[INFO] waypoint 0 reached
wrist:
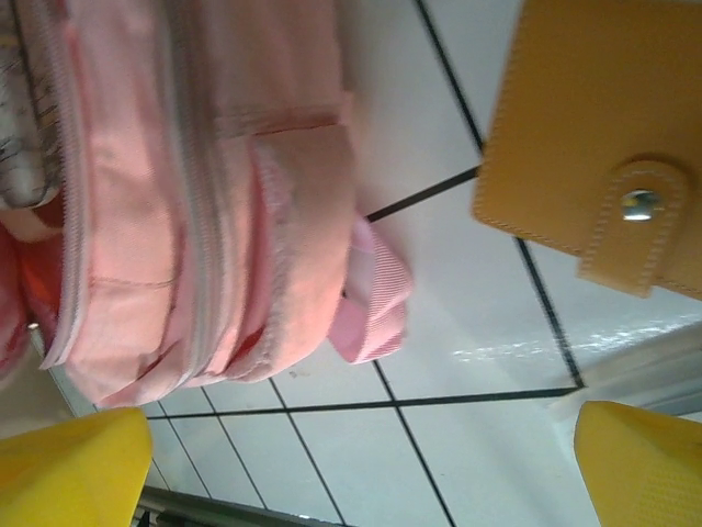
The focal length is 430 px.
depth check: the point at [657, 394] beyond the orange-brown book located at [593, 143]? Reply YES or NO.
YES

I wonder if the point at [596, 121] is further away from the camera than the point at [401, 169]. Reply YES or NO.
NO

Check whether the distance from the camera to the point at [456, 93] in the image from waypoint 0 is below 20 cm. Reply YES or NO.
YES

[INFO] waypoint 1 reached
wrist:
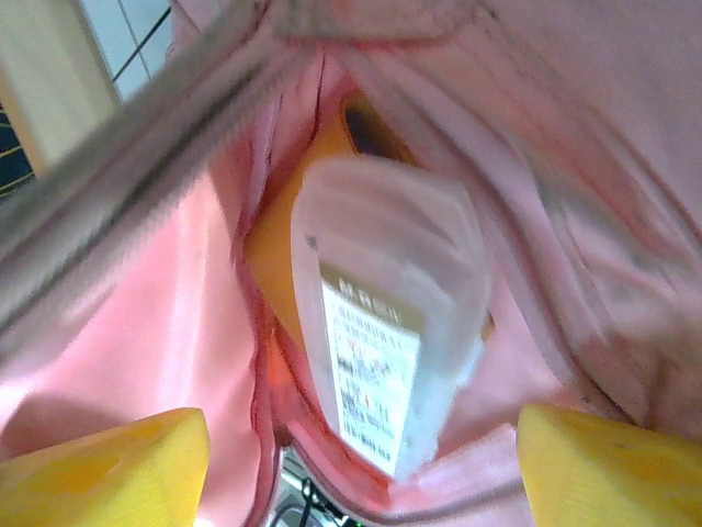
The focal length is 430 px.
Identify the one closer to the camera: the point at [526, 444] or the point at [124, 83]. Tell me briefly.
Going with the point at [526, 444].

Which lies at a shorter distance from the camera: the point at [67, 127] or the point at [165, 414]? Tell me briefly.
Closer: the point at [165, 414]

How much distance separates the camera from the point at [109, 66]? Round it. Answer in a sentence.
I'd say 51 cm.

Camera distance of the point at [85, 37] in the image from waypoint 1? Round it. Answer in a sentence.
It's about 55 cm away.

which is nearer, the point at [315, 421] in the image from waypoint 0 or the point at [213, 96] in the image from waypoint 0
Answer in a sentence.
It's the point at [213, 96] in the image from waypoint 0.

